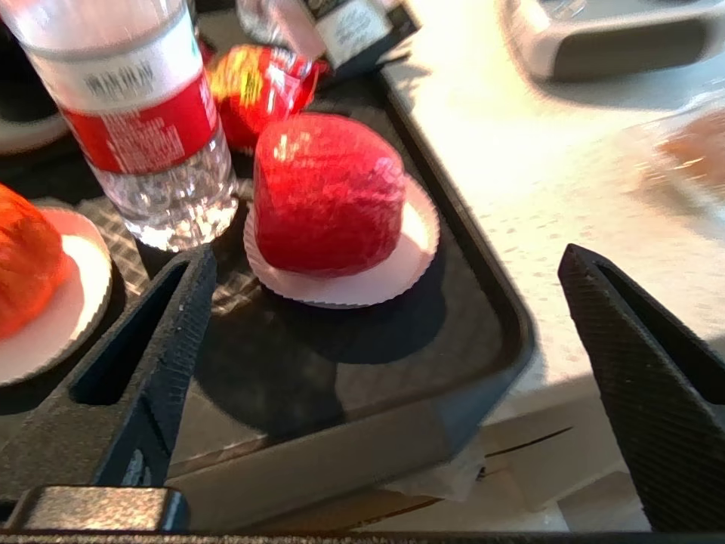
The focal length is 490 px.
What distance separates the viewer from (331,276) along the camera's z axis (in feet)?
0.807

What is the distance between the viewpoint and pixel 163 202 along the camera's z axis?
0.781 ft

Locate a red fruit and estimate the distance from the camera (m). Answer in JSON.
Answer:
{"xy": [325, 196], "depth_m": 0.212}

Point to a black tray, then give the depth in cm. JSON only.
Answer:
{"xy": [484, 288], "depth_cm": 26.4}

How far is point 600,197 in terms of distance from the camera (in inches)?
12.03

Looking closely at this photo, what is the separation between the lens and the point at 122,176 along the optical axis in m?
0.220

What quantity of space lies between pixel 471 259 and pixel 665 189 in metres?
0.142

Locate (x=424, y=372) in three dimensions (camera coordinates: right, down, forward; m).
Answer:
(0.030, 0.049, 0.237)

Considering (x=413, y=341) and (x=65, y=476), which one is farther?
(x=413, y=341)

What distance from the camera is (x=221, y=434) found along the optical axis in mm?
219

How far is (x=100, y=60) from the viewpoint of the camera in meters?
0.176

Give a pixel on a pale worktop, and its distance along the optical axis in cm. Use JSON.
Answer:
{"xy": [589, 196], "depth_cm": 30.6}

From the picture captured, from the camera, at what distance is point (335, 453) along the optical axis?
0.679ft

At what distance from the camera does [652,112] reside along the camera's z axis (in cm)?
34.8

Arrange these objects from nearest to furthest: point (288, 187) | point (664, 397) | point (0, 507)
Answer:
point (0, 507)
point (664, 397)
point (288, 187)

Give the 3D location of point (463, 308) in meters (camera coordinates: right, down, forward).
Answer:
(0.053, 0.019, 0.257)

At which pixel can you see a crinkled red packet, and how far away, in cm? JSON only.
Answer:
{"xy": [261, 82], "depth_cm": 29.2}

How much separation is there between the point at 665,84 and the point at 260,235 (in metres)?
0.329

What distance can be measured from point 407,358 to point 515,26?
0.285 metres

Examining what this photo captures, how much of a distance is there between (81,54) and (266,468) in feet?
0.580

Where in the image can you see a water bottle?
[136, 112]

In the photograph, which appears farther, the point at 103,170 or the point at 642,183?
the point at 642,183
